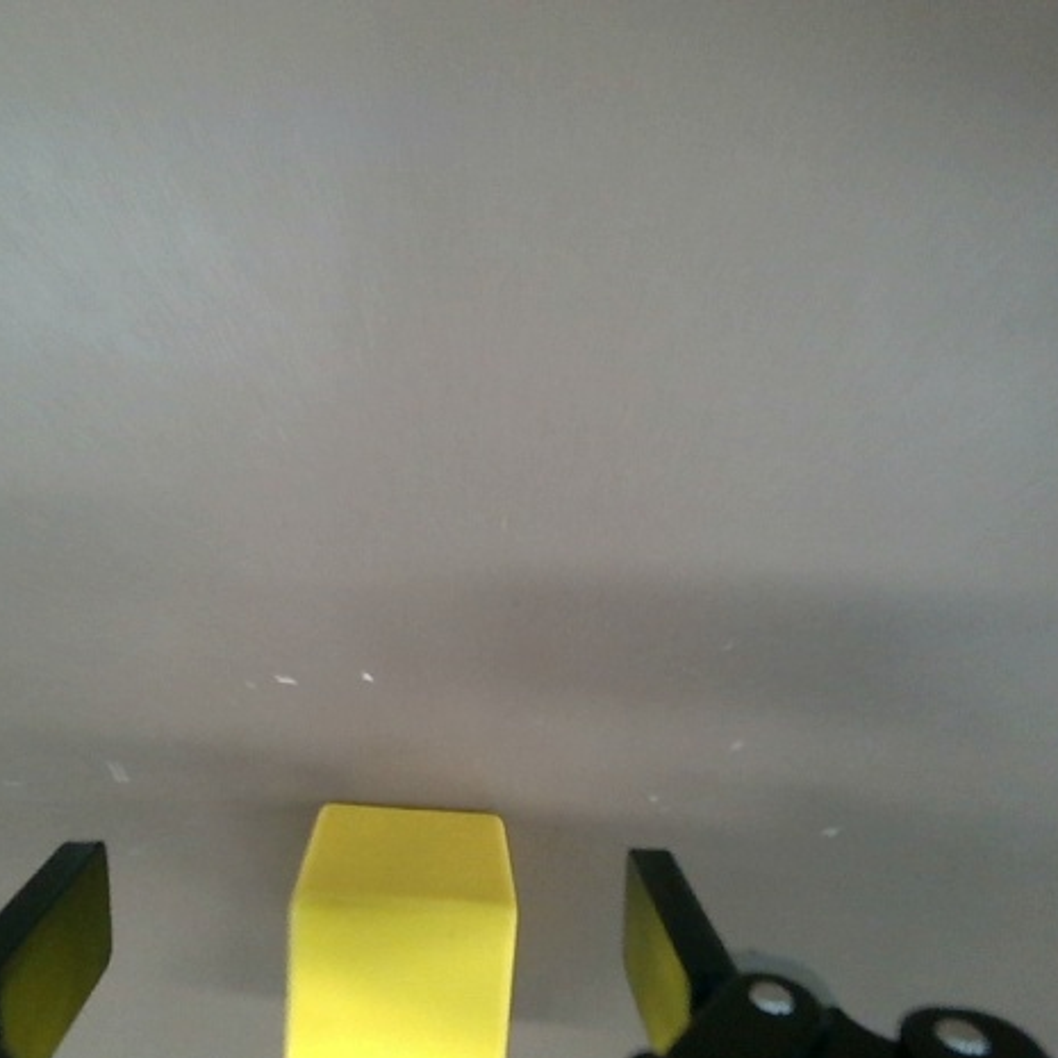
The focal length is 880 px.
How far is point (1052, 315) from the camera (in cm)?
21.4
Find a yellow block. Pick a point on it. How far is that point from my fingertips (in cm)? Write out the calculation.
Where the fingertips would meet: pixel (375, 870), depth ≈ 16.4 cm
Yellow block: pixel (406, 911), depth ≈ 19.4 cm
Forward = object depth − fingertip depth = 19.4 − 16.4 = 3.0 cm
Right of the fingertips ≈ 0.5 cm
Down from the fingertips ≈ 2.0 cm
Total distance = √(forward² + right² + down²) = √(3.0² + 0.5² + 2.0²) = 3.6 cm
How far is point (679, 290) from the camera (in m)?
0.216
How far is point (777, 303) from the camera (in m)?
0.216
